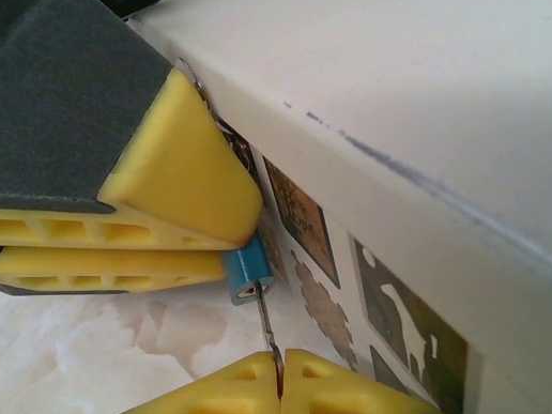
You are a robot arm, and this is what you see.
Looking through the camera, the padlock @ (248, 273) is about 10.6 cm away.
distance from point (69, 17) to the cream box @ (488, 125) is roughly 8.5 cm
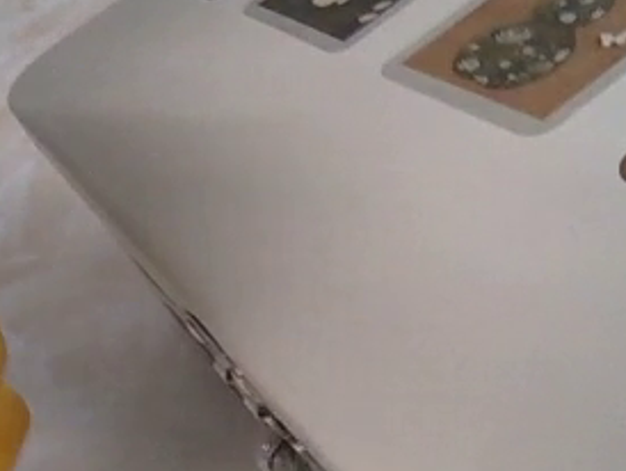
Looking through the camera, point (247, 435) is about 21.8 cm away.
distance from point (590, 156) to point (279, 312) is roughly 4.2 cm
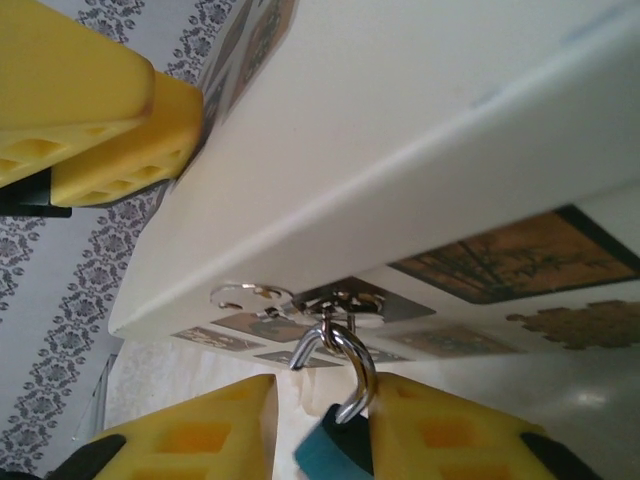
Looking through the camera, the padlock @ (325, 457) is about 8.3 cm away.
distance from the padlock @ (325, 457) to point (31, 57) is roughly 10.5 cm
